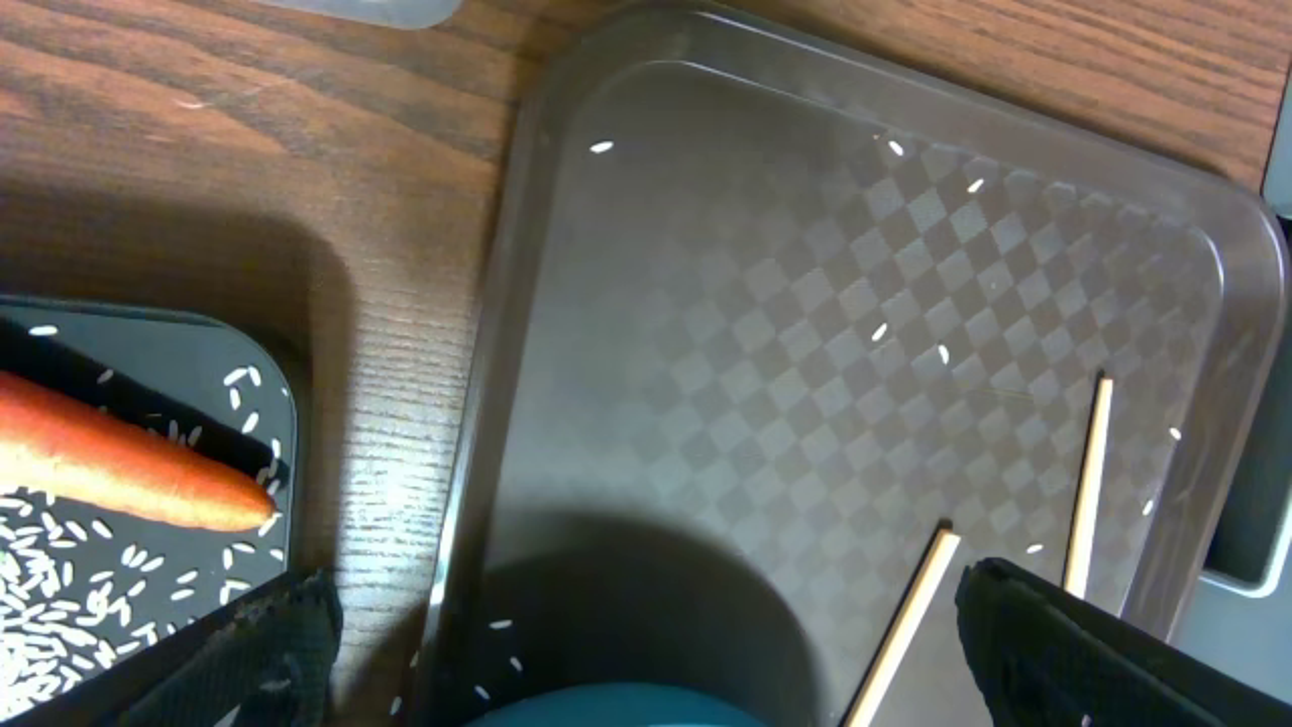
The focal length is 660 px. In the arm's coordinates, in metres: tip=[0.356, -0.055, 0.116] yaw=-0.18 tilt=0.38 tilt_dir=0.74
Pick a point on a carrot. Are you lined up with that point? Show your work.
Carrot: pixel (77, 455)
Spot straight below the gripper: (557, 409)
Offset right in the picture ≈ -0.126 m
Offset up in the picture ≈ -0.004 m
Picture right, in the arm's axes = (cos(yaw), sin(yaw)) = (cos(-0.18), sin(-0.18)) = (0.984, -0.179)
Picture up, in the arm's axes = (-sin(yaw), cos(yaw)) = (0.179, 0.984)
Move = offset right × picture right + offset up × picture up = -0.126 × (0.984, -0.179) + (-0.004) × (0.179, 0.984) = (-0.125, 0.019) m
New position = tip + move = (0.356, -0.055) + (-0.125, 0.019) = (0.231, -0.036) m
Length of the move = √((-0.125)² + 0.019²) = 0.126 m
Lined up (within 0.02 m)? 0.126 ≥ 0.02, so no
